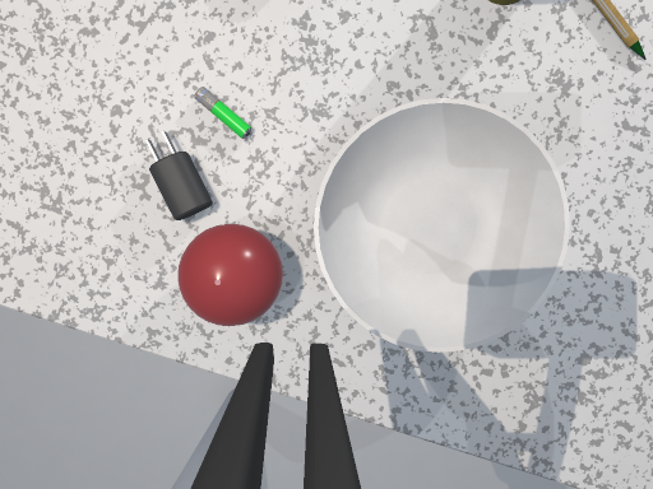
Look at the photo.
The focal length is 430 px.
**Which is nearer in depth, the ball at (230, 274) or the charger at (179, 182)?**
The ball, it seems.

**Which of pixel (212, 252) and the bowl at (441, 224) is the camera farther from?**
The bowl at (441, 224) is the farther one.

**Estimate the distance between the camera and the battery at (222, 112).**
Around 29.9 cm.

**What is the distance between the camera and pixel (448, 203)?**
It's 30.6 cm away.

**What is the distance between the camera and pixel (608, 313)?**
That's 31.3 cm.

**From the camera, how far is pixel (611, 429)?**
Pixel (611, 429) sits about 31.8 cm away.

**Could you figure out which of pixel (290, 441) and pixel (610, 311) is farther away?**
The farther one is pixel (290, 441).

